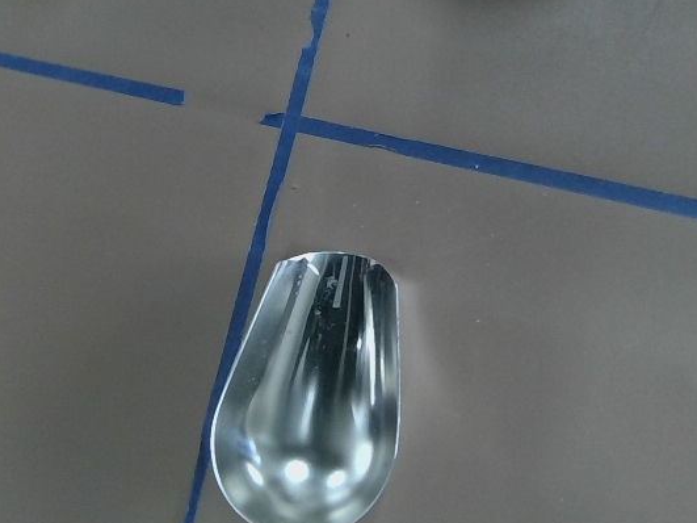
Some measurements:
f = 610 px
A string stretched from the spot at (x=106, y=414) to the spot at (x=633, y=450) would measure 30.9 centimetres.
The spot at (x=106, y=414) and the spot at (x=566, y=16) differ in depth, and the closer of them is the spot at (x=566, y=16).
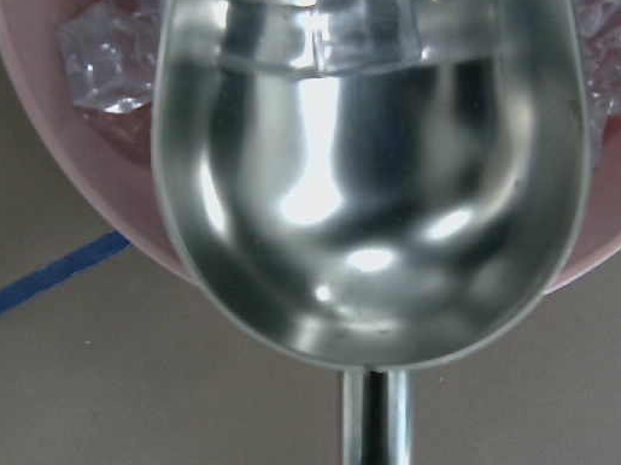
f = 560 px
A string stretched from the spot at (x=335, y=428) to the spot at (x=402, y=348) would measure 16.1 centimetres.
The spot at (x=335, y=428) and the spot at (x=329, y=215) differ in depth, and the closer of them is the spot at (x=329, y=215).
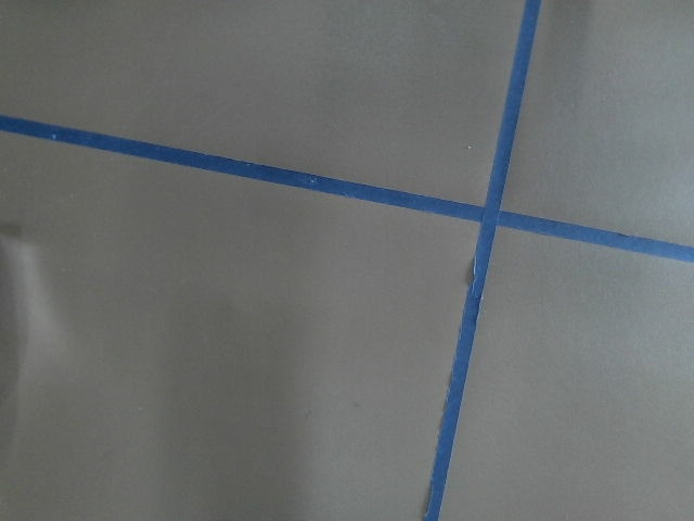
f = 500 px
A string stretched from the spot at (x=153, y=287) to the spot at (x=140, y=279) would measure 1.0 centimetres.
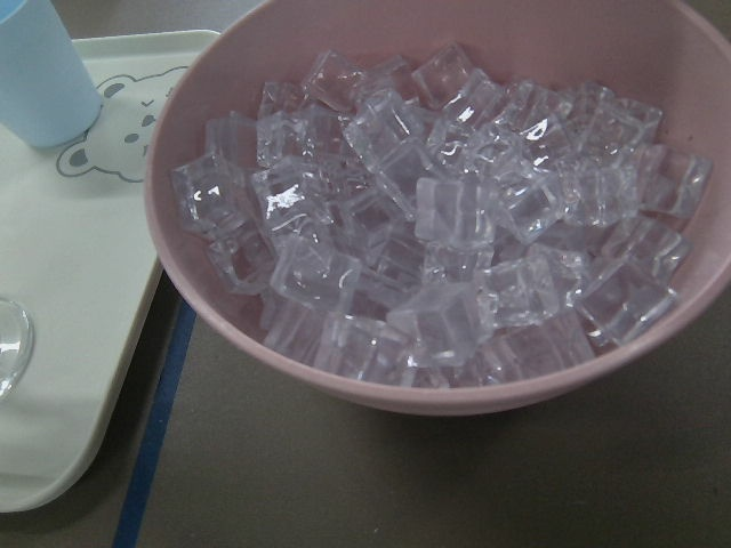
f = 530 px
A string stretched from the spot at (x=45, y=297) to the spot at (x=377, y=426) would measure 19.2 centimetres.
